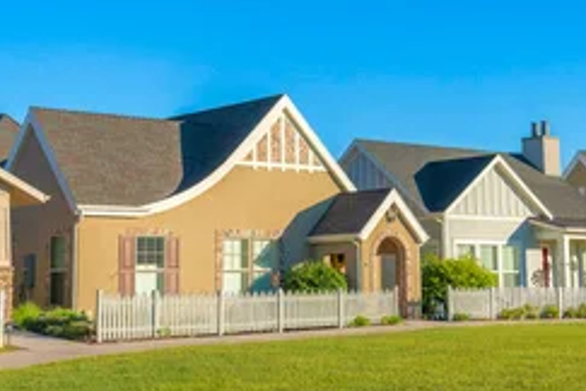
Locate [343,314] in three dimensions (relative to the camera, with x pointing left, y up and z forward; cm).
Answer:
(-132, -310, 2852)

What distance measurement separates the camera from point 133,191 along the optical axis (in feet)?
97.2

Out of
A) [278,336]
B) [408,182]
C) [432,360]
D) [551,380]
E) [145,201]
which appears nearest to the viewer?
[551,380]

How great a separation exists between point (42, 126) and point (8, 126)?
675 cm

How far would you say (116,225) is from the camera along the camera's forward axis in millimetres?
28866

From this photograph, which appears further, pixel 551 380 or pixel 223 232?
pixel 223 232

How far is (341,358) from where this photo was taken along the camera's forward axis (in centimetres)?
1754

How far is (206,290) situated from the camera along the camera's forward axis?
30500 millimetres

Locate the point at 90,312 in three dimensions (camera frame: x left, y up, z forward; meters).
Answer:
(4.96, -2.84, 26.53)

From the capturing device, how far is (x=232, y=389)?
12.9 meters

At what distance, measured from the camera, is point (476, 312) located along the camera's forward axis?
3250cm

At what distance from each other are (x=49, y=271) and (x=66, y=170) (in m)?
2.82

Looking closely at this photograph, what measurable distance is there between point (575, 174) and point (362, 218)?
19046mm

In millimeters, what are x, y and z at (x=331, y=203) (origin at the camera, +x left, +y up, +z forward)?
(-1177, -240, 33032)

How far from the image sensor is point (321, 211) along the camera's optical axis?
1300 inches

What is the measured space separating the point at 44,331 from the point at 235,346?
6.34 m

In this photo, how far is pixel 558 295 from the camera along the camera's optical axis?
35353mm

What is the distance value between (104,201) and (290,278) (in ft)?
17.8

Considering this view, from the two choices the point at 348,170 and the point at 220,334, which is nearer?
the point at 220,334

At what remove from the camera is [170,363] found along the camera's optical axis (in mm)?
16890

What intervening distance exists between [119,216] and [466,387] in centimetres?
1724

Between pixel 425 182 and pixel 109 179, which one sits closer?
pixel 109 179

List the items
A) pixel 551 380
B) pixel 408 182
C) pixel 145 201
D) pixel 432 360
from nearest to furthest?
pixel 551 380
pixel 432 360
pixel 145 201
pixel 408 182
